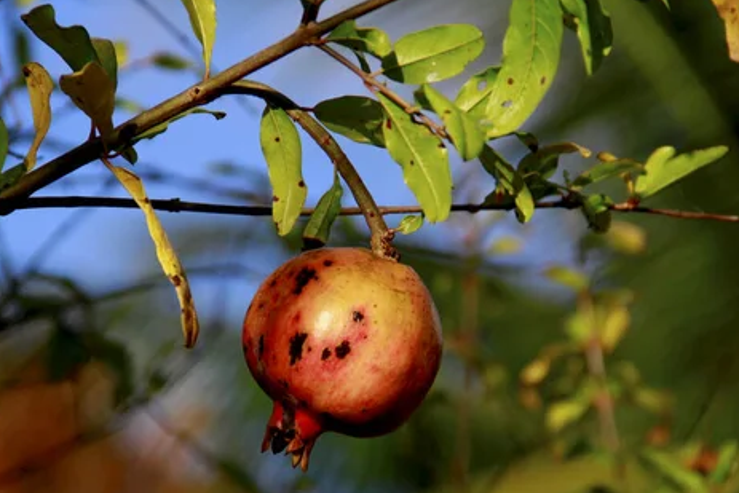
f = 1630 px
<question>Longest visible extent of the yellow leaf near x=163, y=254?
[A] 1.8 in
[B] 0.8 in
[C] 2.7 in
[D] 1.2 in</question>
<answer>C</answer>
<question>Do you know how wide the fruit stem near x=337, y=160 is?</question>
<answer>0.2 in</answer>
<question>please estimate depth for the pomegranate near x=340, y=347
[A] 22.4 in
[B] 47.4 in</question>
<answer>A</answer>
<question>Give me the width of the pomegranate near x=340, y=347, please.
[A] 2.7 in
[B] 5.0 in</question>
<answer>A</answer>
